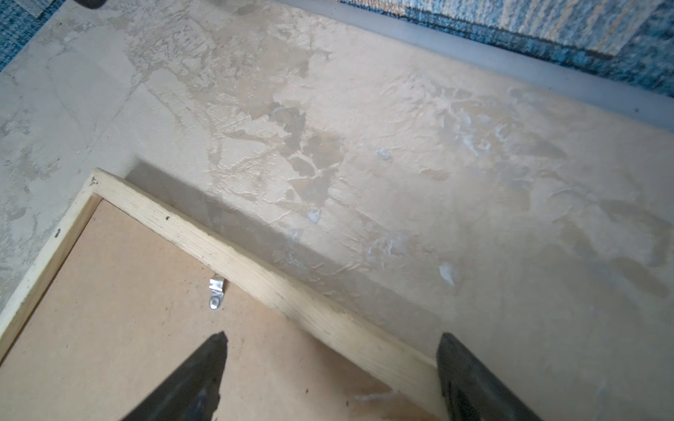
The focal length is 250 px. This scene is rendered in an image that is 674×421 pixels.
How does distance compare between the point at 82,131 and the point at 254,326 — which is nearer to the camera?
the point at 254,326

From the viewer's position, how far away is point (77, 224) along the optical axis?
7.38 inches

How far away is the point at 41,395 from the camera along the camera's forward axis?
0.16 m

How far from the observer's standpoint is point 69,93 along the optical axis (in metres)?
0.26

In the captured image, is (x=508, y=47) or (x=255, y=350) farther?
(x=508, y=47)

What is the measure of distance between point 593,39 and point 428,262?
0.15 metres

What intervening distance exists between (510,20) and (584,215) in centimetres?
12.3

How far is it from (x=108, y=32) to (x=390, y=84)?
1.098 feet

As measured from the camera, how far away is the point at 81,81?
0.859 ft

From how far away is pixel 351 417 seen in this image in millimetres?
118

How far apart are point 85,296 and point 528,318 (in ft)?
0.89

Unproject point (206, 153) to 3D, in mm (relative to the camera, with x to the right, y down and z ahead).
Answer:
(-98, -40, 188)

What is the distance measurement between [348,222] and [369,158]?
1.54 inches

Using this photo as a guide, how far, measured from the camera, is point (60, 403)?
154 millimetres

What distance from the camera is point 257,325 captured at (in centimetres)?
13.9

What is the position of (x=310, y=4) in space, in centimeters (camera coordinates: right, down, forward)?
(-2.4, -17.5, 22.7)

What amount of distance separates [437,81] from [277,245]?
13.8 cm

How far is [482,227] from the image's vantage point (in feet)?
0.42

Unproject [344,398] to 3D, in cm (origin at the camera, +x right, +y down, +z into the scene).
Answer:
(0.3, 8.4, 12.1)

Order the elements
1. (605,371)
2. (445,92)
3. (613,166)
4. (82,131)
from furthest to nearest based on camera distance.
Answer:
(82,131), (445,92), (613,166), (605,371)

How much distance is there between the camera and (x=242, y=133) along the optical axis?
18.5 cm

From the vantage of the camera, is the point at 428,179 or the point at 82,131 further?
the point at 82,131

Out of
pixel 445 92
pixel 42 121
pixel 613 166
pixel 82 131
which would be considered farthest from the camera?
pixel 42 121
